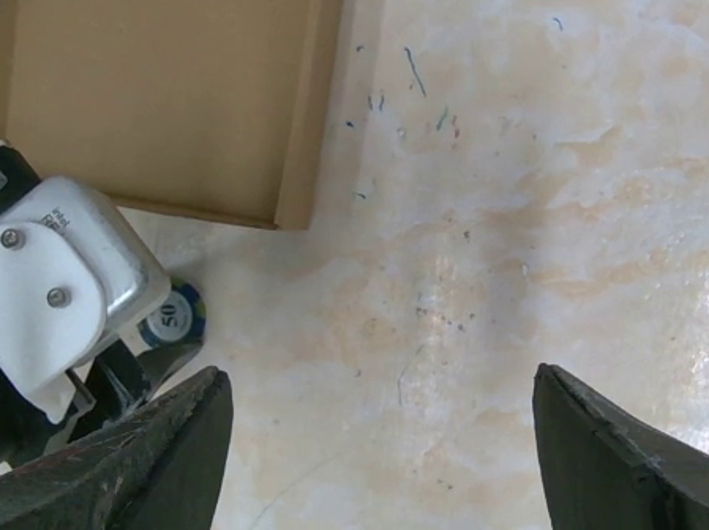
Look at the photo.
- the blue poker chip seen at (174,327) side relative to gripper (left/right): Left
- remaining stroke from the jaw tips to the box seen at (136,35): 240 millimetres
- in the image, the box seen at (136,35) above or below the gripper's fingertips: Above
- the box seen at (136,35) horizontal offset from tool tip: 130 millimetres to the left
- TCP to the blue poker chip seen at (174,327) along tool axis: 129 millimetres
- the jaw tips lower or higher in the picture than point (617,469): Higher
